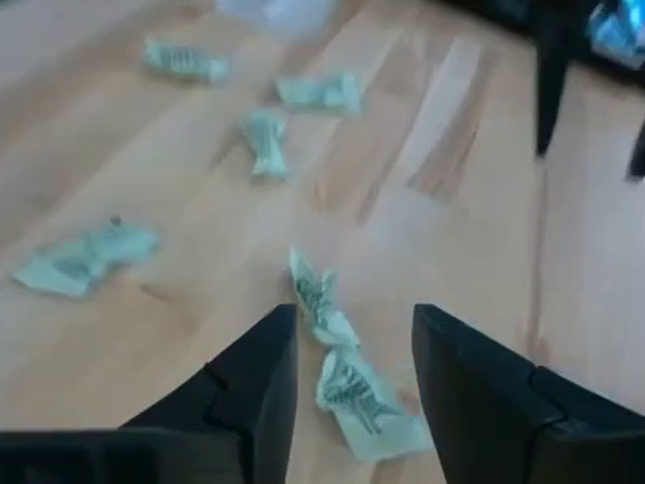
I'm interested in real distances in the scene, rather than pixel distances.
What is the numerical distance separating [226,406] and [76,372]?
14.9 centimetres

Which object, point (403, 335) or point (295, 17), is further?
point (295, 17)

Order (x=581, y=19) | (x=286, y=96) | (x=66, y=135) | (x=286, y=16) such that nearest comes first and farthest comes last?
(x=581, y=19), (x=66, y=135), (x=286, y=96), (x=286, y=16)

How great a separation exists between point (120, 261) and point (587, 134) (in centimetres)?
36.9

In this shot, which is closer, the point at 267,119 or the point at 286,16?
the point at 267,119

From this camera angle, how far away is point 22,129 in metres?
0.254

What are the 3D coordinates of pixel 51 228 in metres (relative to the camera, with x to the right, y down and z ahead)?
(-0.121, -0.006, 0.222)

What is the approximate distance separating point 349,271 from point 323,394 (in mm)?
71

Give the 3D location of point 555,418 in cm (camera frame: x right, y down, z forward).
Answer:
(2.8, 2.1, 6.0)

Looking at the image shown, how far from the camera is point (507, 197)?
323mm

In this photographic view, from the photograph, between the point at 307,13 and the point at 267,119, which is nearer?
the point at 267,119

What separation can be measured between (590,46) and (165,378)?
496 mm

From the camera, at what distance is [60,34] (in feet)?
1.022

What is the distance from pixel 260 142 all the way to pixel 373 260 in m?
0.097

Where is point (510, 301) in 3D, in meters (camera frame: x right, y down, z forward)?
(0.099, 0.032, 0.265)

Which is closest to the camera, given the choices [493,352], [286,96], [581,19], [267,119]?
[493,352]

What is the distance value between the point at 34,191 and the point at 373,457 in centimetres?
19.2

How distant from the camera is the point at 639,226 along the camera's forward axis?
34.0 centimetres

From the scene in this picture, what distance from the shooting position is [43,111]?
267 mm

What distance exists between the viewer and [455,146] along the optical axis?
0.344 m

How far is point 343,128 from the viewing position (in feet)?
1.068

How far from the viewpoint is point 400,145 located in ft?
1.078

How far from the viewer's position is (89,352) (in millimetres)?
192
